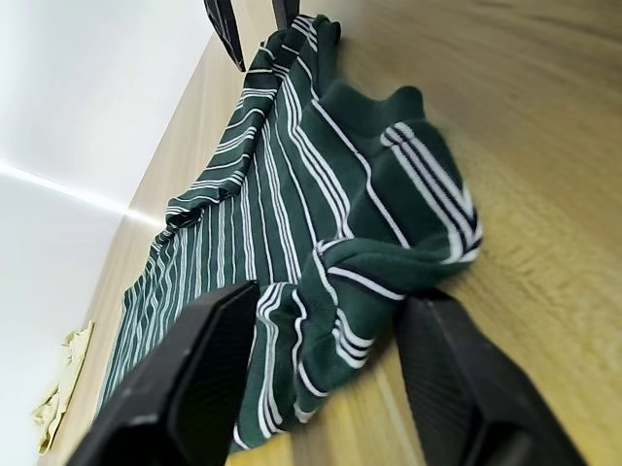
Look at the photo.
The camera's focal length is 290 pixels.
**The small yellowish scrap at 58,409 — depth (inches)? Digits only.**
19.8

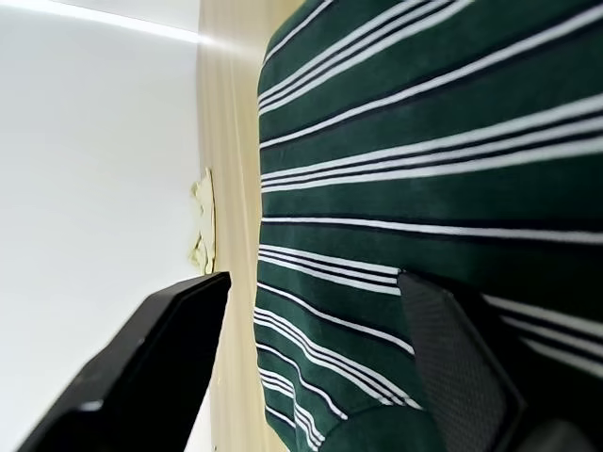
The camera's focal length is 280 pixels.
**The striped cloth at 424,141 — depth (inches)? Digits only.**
4.1

